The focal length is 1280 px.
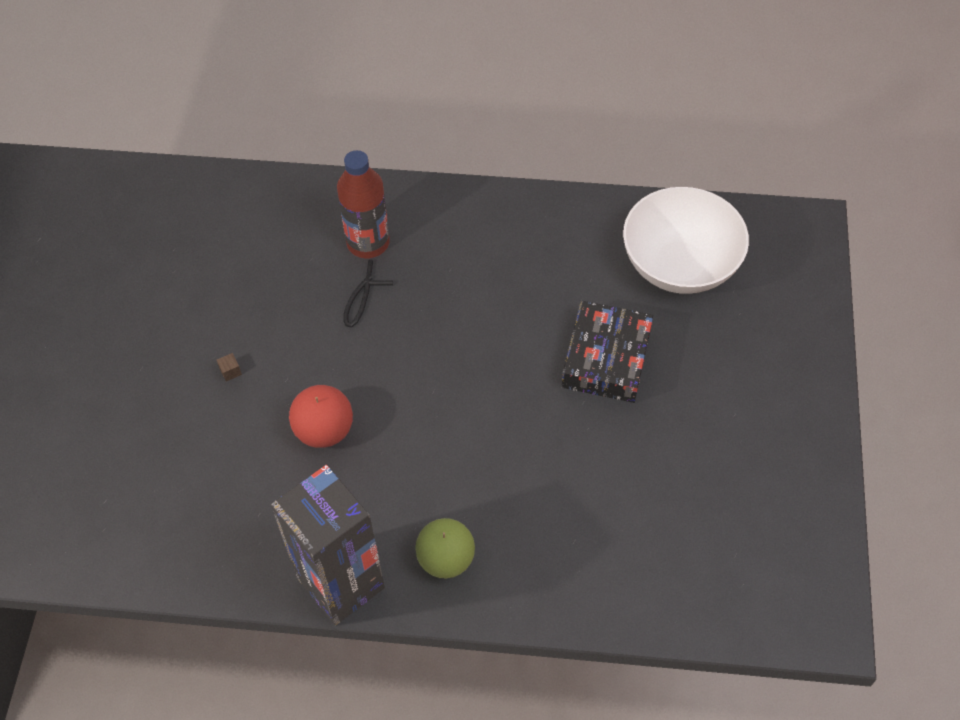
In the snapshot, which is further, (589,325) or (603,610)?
(589,325)

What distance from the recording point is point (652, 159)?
2804 millimetres

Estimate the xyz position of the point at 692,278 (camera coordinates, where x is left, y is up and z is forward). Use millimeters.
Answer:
(-280, 107, 1686)

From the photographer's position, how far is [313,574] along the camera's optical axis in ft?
4.42

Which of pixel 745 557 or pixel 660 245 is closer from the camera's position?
pixel 745 557

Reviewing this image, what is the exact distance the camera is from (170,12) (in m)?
3.06

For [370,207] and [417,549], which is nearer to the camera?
[417,549]

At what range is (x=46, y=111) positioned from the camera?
2.90 meters

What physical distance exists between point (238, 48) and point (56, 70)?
421mm

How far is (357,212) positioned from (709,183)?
1325mm

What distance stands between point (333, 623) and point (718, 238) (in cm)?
71.3

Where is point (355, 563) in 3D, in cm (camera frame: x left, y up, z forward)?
(13.2, -21.6, 136.1)

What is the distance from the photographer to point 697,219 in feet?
5.62

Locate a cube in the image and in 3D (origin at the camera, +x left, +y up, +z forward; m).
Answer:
[229, 367], at (0.314, -0.009, 1.603)

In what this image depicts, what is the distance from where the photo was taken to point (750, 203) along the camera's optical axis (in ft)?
5.75

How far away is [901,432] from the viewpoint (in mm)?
2445

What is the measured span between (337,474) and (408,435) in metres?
0.10

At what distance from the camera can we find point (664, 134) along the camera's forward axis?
9.321ft

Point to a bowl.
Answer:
[685, 239]
